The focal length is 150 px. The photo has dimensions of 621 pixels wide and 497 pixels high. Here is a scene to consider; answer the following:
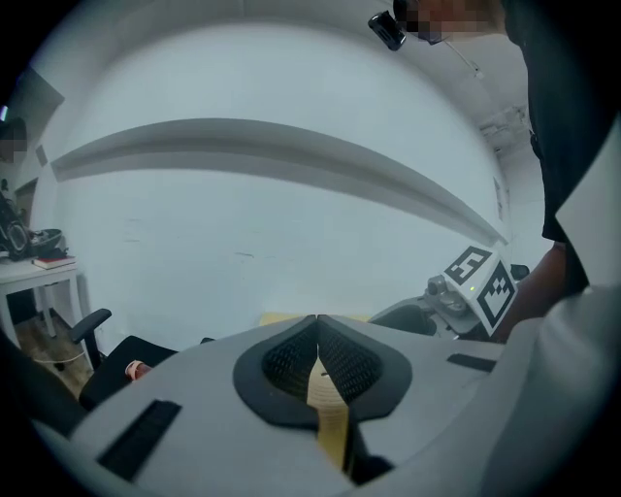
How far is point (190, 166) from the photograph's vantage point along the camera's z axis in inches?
19.66

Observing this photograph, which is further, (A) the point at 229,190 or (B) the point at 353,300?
(B) the point at 353,300

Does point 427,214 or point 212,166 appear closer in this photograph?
point 212,166

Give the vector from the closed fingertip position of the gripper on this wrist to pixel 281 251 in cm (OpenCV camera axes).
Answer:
(-13.9, -3.2, 49.9)

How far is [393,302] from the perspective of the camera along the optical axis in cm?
76.5

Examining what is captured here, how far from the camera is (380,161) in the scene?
59.4cm

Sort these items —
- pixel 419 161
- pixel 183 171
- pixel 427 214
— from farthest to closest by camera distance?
pixel 427 214 → pixel 419 161 → pixel 183 171

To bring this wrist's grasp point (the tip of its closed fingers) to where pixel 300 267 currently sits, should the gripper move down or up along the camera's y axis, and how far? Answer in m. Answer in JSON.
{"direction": "down", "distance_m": 0.036}

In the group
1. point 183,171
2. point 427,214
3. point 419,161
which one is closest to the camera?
point 183,171

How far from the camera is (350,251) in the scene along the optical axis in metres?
0.69

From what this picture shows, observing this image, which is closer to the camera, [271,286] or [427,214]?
[271,286]

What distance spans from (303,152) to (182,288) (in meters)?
0.82

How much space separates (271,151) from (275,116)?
17.2 cm

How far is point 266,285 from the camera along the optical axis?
0.59 meters

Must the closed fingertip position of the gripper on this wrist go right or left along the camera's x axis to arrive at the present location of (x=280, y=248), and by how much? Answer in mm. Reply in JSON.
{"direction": "left", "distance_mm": 143}

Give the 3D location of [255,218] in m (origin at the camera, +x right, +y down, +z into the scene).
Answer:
(-0.238, -0.116, 0.581)

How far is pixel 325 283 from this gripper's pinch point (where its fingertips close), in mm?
563

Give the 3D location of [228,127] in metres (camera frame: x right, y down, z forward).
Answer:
(-0.336, -0.475, 0.440)

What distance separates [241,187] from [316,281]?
529mm

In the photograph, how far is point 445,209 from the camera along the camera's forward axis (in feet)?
3.00

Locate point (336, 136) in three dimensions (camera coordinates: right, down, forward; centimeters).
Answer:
(9.1, -43.1, 48.9)

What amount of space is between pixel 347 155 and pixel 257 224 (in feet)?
1.67

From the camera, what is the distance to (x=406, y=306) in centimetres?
18.6

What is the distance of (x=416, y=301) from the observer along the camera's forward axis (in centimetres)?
18.3

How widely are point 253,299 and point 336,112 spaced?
2.884 feet

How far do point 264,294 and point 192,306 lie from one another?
0.34 meters

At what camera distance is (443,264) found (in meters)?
0.90
